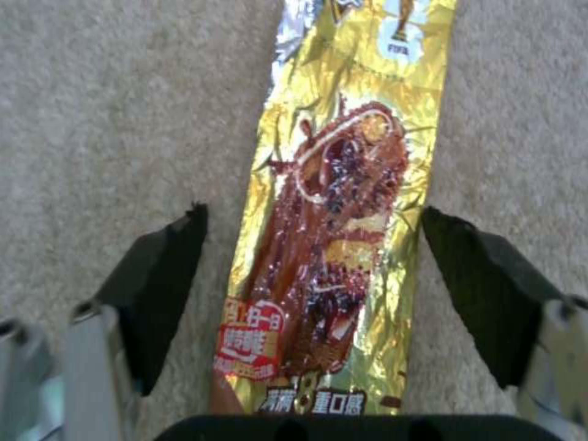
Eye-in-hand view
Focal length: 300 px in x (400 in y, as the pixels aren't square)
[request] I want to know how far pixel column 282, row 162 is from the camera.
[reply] 4.4 inches
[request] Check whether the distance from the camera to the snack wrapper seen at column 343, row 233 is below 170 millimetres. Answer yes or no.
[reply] yes
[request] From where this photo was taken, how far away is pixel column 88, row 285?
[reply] 4.1 inches
